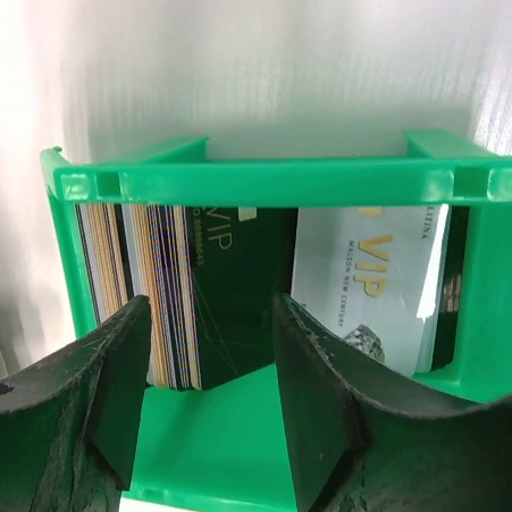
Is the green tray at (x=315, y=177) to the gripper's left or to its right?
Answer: right
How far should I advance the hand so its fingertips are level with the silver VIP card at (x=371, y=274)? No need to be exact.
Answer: 2 cm
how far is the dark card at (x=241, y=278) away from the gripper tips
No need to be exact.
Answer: 3 cm
